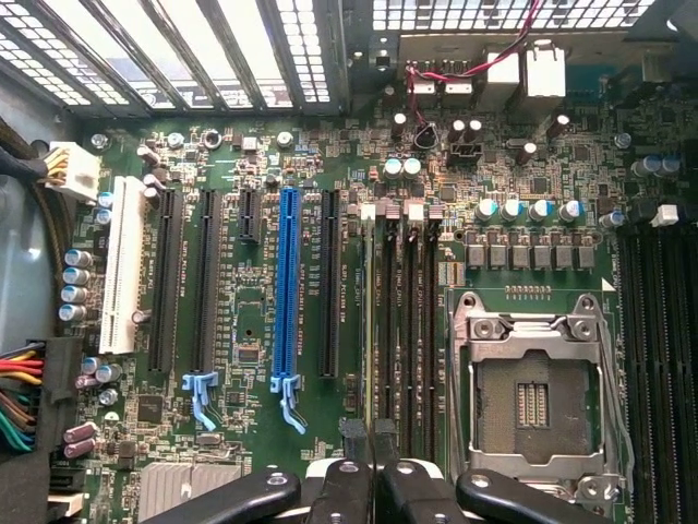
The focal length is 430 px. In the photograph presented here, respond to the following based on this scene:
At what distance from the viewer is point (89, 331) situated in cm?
21.3

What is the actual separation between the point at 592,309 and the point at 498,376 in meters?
0.056

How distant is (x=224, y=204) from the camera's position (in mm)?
221

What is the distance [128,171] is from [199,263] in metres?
0.066

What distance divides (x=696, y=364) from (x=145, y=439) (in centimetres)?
26.3

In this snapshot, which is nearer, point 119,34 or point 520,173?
point 119,34

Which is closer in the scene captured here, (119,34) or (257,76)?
(119,34)

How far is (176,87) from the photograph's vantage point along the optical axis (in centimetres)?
20.7

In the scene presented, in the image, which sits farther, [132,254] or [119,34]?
[132,254]

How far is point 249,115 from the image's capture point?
0.742 feet

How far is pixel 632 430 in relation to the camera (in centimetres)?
19.5

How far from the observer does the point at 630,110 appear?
0.217 m

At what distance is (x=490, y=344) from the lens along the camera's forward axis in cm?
19.7

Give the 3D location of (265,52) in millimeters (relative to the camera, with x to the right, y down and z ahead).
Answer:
(-34, -88, 176)

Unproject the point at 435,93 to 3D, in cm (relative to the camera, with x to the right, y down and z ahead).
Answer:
(4.3, -8.4, 20.8)

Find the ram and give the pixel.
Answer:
[370, 329]

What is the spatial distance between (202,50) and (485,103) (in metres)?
0.133

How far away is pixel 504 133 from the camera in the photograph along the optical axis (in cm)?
21.8

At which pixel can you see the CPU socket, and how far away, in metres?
[534,399], 0.199 metres
